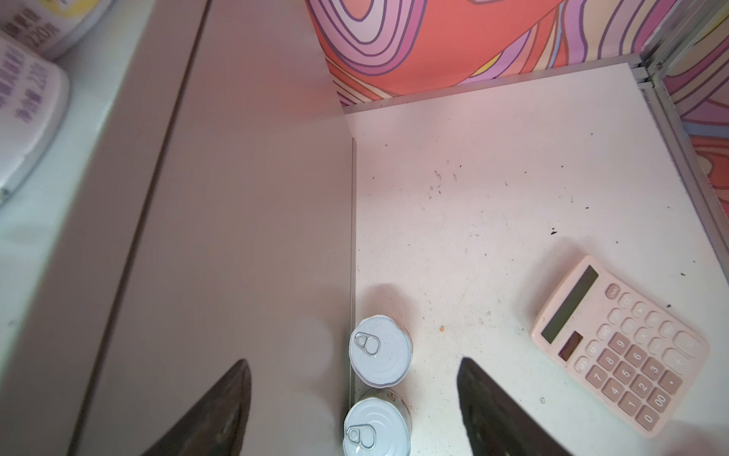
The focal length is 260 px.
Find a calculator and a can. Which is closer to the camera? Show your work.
Calculator: pixel (624, 347), depth ≈ 27.9 cm
Can: pixel (381, 345), depth ≈ 30.8 cm
Comparison: 27.9 < 30.8
Answer: calculator
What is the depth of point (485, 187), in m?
0.40
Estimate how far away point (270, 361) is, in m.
0.17
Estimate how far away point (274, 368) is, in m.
0.17
